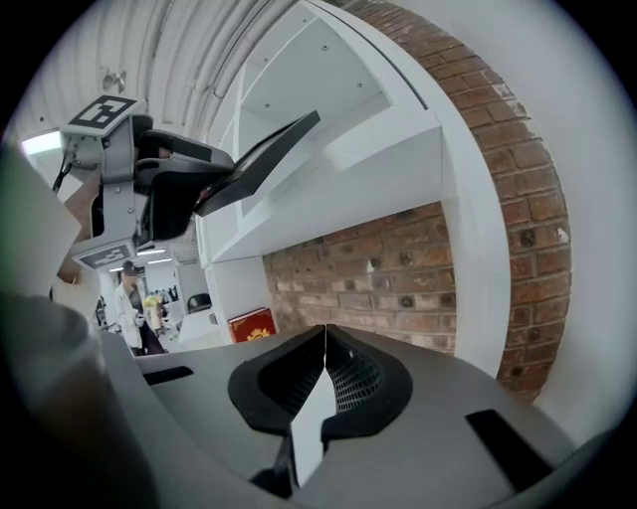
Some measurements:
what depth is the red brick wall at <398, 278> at 14.6 inches
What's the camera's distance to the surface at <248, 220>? 8.5 inches
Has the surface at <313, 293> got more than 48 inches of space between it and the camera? no
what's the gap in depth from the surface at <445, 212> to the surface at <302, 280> 15.9 inches
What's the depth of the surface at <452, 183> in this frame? 3.6 inches
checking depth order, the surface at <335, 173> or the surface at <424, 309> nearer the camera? the surface at <335, 173>
